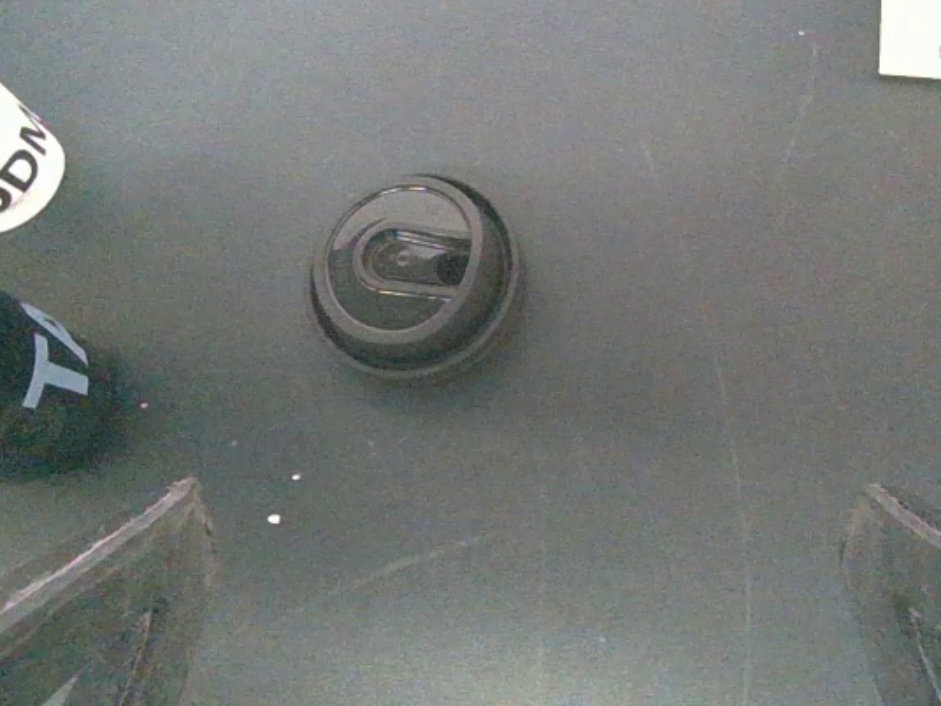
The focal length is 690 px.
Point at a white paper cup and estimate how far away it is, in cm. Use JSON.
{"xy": [9, 162], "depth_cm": 30.9}
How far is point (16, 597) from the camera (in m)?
0.064
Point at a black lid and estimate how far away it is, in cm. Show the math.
Position in the image: (415, 274)
Opposite edges: (344, 353), (491, 206)
Size in the image = sqrt((491 - 344)**2 + (353 - 206)**2) = 208 px
Real size ~ 8.1 cm
Depth = focal length * real size / size in the image = 690 * 8.1 / 208 = 26.9 cm
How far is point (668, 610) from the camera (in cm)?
23.4
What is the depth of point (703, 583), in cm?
23.5
